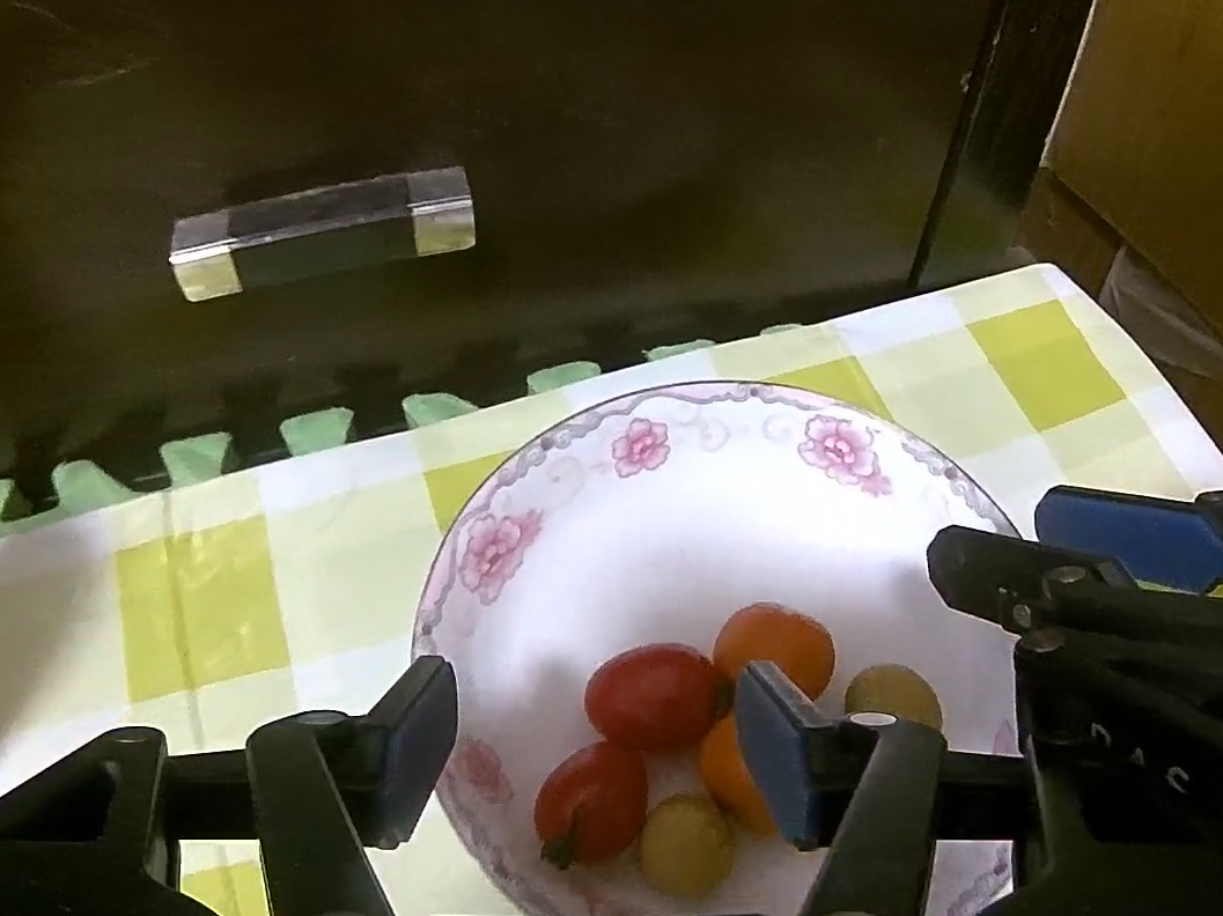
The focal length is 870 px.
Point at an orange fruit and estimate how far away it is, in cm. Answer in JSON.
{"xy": [767, 629], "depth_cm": 22.4}
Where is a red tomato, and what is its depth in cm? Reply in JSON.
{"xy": [594, 802], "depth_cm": 19.8}
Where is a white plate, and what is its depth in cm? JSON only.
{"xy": [664, 509], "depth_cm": 27.3}
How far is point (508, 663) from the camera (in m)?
0.238
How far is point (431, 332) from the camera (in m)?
0.294
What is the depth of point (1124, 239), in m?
0.745
